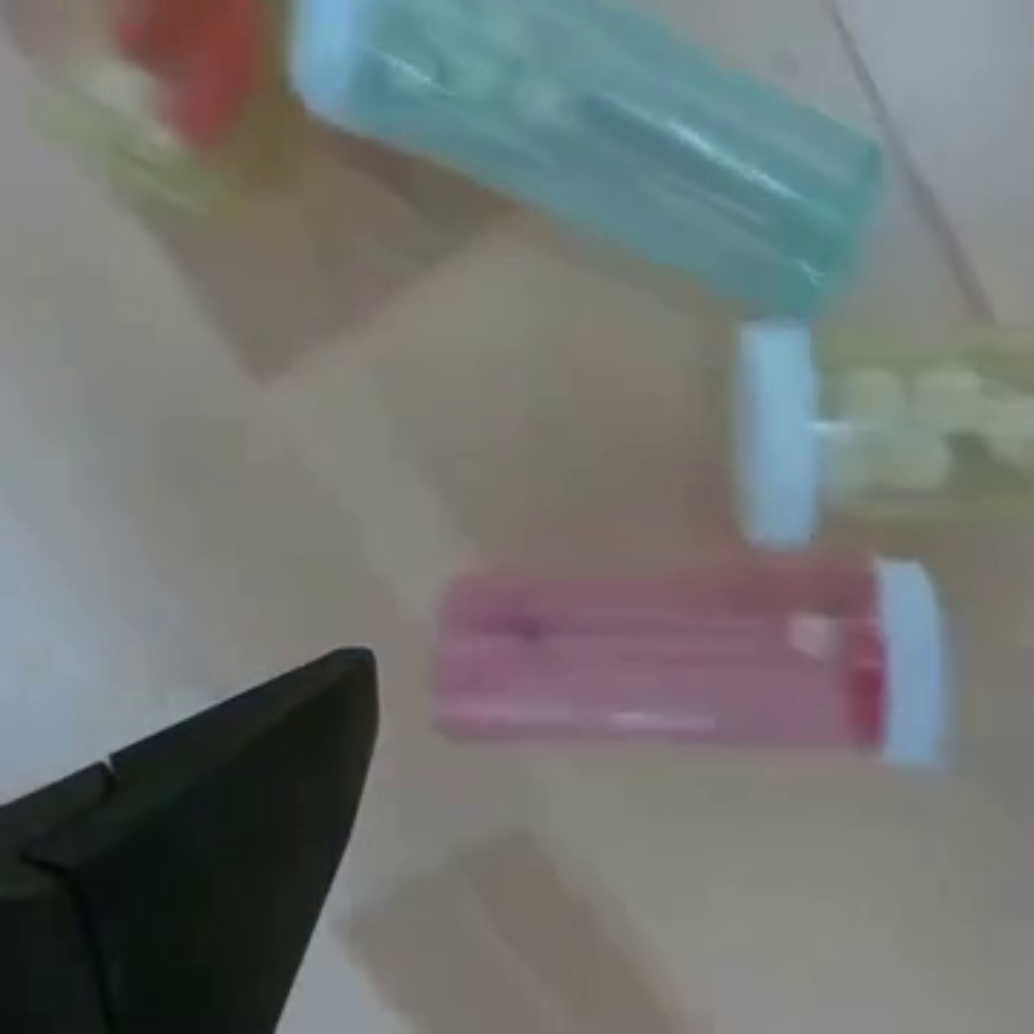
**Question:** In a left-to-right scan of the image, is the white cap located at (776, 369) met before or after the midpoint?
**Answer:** After.

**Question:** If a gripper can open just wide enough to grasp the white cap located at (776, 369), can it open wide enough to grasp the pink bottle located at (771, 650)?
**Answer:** No.

